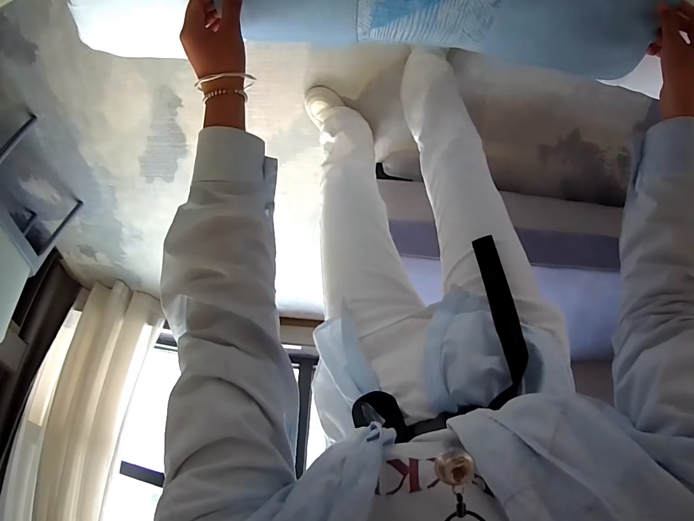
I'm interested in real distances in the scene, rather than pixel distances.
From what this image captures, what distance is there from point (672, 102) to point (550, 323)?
309mm

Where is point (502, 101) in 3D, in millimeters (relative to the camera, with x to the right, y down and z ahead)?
(443, -463, 999)

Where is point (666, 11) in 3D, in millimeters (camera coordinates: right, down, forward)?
(323, -261, 238)

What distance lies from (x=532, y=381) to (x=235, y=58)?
45.9cm

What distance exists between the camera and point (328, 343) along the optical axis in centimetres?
55.5

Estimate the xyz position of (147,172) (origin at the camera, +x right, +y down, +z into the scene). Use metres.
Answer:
(-0.767, -0.318, 1.319)

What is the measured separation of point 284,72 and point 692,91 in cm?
100.4

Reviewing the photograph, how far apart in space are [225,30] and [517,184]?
1.16 metres

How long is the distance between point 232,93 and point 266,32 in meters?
0.12

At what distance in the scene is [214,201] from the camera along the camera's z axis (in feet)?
1.03

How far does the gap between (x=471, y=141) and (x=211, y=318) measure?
22.69 inches

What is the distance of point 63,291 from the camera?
6.681 feet

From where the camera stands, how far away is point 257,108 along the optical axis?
3.835 ft

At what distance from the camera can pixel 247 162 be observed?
341 mm

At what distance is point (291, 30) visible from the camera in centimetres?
37.9

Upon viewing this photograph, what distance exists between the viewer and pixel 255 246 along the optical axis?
33.8 cm

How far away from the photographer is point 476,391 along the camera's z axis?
396 mm

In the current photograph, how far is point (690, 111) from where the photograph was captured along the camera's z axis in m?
0.24
